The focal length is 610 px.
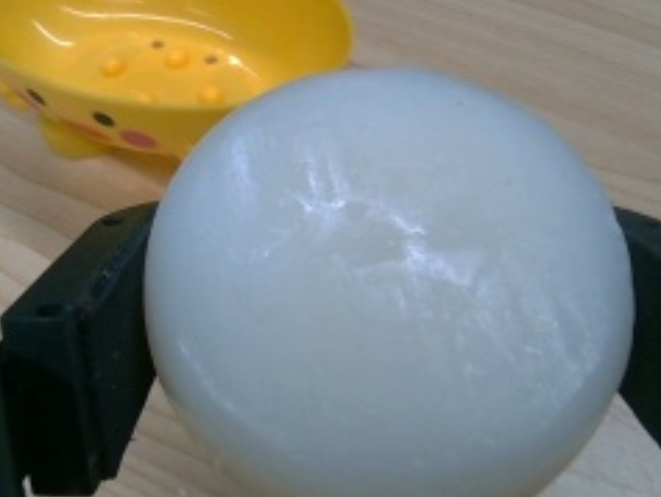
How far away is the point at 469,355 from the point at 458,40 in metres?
0.197

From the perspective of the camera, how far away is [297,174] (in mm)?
75

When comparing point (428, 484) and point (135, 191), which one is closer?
point (428, 484)

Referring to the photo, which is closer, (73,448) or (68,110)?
(73,448)

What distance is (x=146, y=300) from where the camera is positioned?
7.9 cm

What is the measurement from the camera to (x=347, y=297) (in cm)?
7.0

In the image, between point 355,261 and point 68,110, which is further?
point 68,110

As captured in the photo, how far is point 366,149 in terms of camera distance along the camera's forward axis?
7.6 centimetres

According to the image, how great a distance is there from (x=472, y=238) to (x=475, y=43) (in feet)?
0.614

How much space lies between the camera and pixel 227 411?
0.070 meters

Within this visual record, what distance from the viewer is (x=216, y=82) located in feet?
0.623

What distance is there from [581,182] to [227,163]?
4.6cm

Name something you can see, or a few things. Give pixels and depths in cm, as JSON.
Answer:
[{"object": "yellow bowl", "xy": [138, 32], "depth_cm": 19.7}, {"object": "white ball", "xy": [389, 305], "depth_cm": 7.0}]

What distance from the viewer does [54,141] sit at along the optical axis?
200mm

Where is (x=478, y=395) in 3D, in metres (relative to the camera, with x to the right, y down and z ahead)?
(0.016, 0.016, 0.068)

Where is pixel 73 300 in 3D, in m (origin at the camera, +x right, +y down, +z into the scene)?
(-0.029, 0.006, 0.069)

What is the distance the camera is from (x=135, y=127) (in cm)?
15.2

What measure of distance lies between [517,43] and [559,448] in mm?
203
